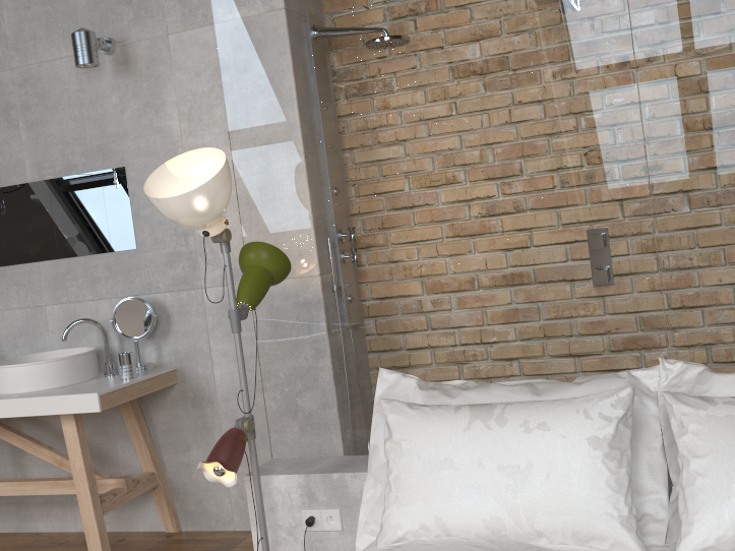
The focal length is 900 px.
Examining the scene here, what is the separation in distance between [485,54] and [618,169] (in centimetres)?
56

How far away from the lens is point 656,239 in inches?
107

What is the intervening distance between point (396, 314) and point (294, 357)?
1.38 feet

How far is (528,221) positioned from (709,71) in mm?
697

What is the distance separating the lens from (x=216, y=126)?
12.9 ft

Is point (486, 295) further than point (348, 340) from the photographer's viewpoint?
No

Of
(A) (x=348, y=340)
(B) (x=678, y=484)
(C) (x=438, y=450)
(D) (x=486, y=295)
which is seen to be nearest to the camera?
(B) (x=678, y=484)

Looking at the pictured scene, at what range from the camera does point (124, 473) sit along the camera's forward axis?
428 centimetres

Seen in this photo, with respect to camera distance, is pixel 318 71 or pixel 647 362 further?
pixel 318 71

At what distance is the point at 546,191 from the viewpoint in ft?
9.29

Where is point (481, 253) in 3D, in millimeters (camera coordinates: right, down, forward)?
(371, -71, 2927)

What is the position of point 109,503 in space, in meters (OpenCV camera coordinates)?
(-1.08, 0.96, 3.84)

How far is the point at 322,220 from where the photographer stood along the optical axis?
10.2 ft

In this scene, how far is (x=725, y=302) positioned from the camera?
8.77 ft

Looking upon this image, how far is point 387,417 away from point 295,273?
0.79m

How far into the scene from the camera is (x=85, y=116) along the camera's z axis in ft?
13.7

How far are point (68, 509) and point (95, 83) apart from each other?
6.67ft

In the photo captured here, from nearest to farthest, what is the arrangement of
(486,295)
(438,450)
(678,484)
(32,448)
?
1. (678,484)
2. (438,450)
3. (486,295)
4. (32,448)

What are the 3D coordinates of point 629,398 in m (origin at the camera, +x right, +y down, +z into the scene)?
(0.69, 0.32, 2.36)

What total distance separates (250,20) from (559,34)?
108 cm

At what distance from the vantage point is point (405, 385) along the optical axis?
281 centimetres

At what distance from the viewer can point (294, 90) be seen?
311 centimetres
